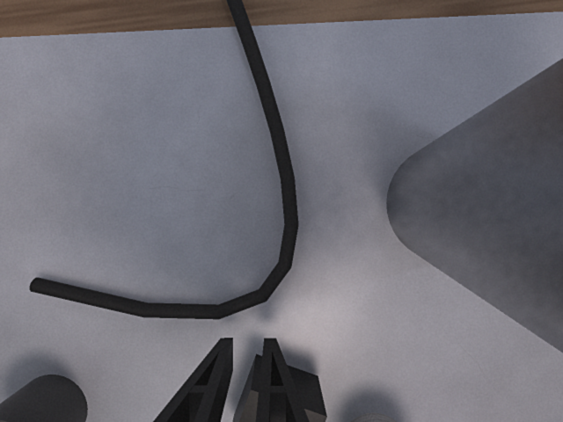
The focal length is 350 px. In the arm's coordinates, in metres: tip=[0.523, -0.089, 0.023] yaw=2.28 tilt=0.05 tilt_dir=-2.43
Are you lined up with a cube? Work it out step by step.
Cube: at (303, 387)
Spot straight below the gripper: (253, 328)
Gap right in the image ≈ 0.019 m
Gap up in the image ≈ -0.016 m
Image right, in the arm's axes = (cos(yaw), sin(yaw)) = (cos(2.28), sin(2.28)) = (-0.651, 0.759)
Image up, in the arm's axes = (-sin(yaw), cos(yaw)) = (-0.759, -0.651)
Move = gap right * image right + gap up * image up = 0.019 * (-0.651, 0.759) + (-0.016) * (-0.759, -0.651) = (0.000, 0.025) m
New position = tip + move = (0.523, -0.089) + (0.000, 0.025) = (0.523, -0.064) m
Distance to move = sqrt(0.000^2 + 0.025^2) = 0.025 m
Lined up (within 0.02 m)? 0.025 >= 0.02, so no
